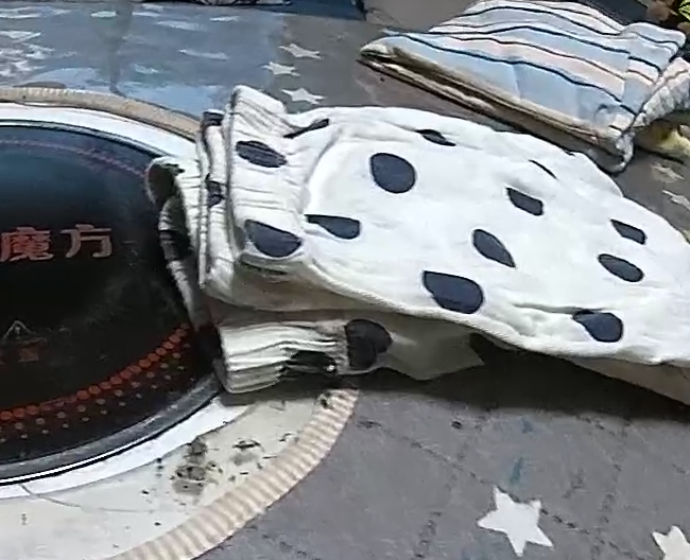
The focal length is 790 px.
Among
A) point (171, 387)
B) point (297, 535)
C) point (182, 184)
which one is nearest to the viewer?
point (297, 535)

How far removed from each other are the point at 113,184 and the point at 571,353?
20.9 cm

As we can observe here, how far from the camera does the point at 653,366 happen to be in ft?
0.96

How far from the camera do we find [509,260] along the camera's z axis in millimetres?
301

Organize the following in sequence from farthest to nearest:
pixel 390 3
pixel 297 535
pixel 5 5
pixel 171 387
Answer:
pixel 390 3 > pixel 5 5 > pixel 171 387 > pixel 297 535

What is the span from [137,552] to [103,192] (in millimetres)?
185

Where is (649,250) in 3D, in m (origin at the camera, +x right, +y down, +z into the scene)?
(0.142, -0.017, 0.351)

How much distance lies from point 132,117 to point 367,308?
0.20 metres

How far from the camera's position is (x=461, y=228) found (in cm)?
30.8

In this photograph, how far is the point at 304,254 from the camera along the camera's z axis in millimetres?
249

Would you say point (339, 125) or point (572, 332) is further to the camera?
point (339, 125)

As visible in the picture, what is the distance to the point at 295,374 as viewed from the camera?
258 mm

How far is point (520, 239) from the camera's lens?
31.7 centimetres

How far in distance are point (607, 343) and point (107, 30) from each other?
1.241ft

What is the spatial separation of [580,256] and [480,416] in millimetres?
95

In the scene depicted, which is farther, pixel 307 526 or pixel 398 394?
pixel 398 394

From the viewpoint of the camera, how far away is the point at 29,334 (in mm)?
253

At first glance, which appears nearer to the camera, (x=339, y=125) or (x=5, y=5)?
(x=339, y=125)

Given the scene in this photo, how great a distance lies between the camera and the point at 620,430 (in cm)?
28.1

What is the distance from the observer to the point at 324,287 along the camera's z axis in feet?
0.84

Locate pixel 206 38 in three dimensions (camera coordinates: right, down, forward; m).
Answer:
(-0.094, -0.165, 0.510)

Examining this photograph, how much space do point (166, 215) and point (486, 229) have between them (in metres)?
0.13

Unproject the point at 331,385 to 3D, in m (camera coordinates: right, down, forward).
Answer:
(-0.005, 0.036, 0.267)
